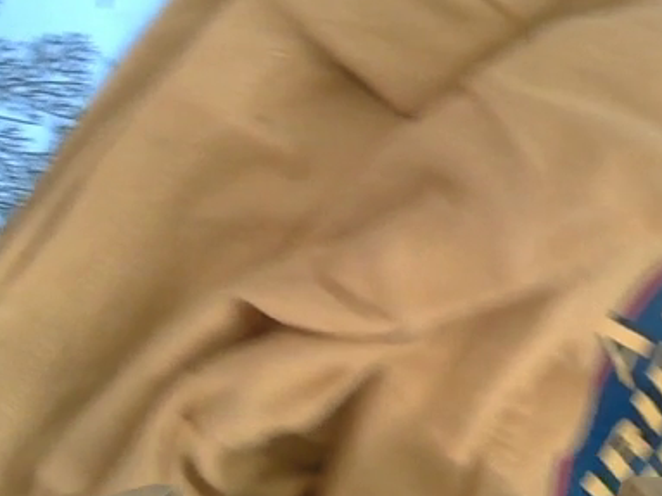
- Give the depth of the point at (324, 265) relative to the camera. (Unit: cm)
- 14.7cm or so.
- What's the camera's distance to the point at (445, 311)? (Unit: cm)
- The depth is 14.3cm.
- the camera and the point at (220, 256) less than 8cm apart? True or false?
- false
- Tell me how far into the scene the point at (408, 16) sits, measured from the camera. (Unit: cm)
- Roughly 17.0cm from the viewpoint.
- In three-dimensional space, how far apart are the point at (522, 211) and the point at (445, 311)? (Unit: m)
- They're about 0.026m apart.
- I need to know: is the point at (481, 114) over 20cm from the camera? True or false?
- false
